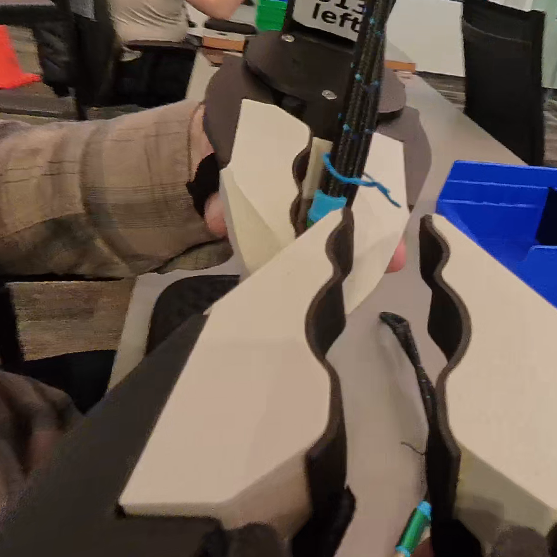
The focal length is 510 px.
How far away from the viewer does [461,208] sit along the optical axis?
609 mm

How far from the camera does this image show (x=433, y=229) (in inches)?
4.58

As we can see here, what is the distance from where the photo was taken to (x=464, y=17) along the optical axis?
1369mm

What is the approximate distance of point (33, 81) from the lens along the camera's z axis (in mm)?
3578

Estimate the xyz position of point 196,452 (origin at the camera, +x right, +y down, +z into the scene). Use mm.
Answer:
(-9, 24, 74)

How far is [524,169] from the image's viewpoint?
586 millimetres

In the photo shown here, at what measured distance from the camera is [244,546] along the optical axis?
6.1cm

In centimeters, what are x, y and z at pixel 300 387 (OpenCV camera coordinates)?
(0.5, 1.7, 8.1)

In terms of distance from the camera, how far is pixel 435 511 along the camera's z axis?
297 millimetres

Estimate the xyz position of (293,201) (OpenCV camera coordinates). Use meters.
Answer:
(0.008, -0.026, 0.171)

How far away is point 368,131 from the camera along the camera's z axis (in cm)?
14.6

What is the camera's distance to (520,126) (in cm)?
123.3
